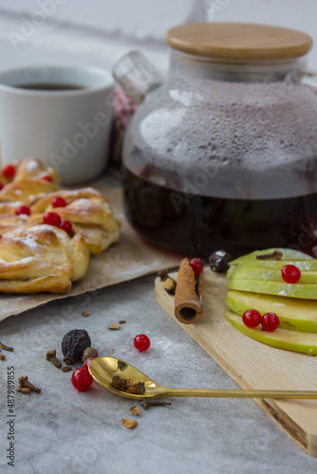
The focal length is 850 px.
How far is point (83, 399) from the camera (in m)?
0.411
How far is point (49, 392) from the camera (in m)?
0.414
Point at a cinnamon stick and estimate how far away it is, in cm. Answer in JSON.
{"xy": [188, 295], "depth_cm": 44.8}
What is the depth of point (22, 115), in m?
0.587
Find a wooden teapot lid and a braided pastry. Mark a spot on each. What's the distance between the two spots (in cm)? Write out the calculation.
Wooden teapot lid: pixel (238, 40), depth: about 47.8 cm
Braided pastry: pixel (84, 216), depth: about 51.2 cm
Offset across the image: about 13.3 cm
Depth offset = 51.2 - 47.8 = 3.4 cm
Total distance = sqrt(offset across the image^2 + depth offset^2) = sqrt(13.3^2 + 3.4^2) = 13.7 cm
